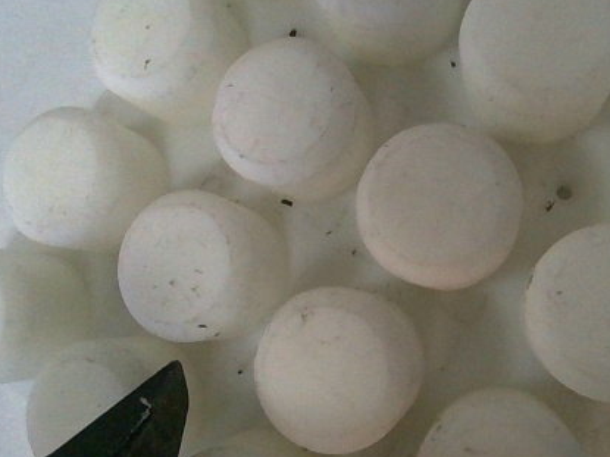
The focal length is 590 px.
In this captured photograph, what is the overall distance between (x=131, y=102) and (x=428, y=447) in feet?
0.277

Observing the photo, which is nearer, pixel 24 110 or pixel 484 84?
pixel 484 84

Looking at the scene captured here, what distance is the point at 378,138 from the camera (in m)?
0.109

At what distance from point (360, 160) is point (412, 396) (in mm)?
42

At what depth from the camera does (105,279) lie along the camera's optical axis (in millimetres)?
126

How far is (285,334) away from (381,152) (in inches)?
1.32

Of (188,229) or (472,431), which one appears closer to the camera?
(472,431)

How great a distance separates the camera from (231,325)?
104 mm

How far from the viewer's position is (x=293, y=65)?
3.99 inches

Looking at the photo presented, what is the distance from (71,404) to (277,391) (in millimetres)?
38

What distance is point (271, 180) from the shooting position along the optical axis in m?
0.102

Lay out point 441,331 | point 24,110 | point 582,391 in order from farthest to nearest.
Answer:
1. point 24,110
2. point 441,331
3. point 582,391

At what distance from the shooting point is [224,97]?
0.105 metres

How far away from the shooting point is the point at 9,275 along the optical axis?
116 mm

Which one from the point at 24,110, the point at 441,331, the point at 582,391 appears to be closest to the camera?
the point at 582,391

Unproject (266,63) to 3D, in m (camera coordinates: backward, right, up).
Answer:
(-0.103, -0.006, 0.028)

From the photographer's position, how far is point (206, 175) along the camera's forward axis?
0.403 feet

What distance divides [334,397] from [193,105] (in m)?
0.063

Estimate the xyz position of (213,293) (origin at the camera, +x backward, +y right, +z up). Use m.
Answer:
(-0.101, -0.015, -0.011)

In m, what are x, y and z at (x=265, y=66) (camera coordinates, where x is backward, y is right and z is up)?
(-0.103, -0.007, 0.028)

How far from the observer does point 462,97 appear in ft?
0.346

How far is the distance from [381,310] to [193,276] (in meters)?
0.033

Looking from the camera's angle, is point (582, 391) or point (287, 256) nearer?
point (582, 391)
